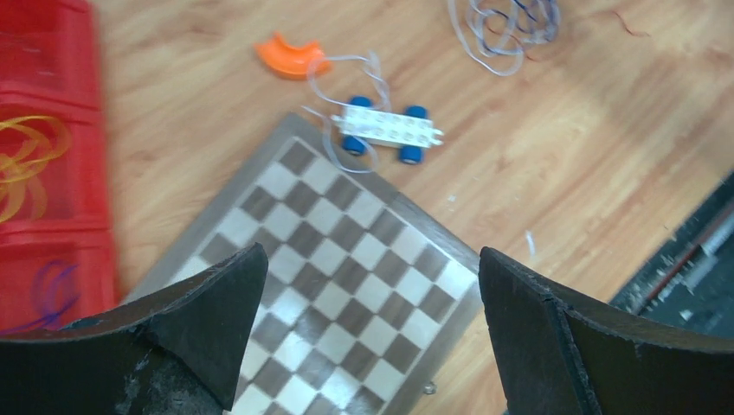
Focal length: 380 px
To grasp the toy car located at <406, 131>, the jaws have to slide right.
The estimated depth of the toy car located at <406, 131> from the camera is 15.9 inches.
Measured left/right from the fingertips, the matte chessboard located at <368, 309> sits 0.2 inches left.
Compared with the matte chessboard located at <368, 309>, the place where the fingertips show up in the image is higher.
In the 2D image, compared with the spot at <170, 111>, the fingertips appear lower.
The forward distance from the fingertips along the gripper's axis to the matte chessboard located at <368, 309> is 3.1 inches.
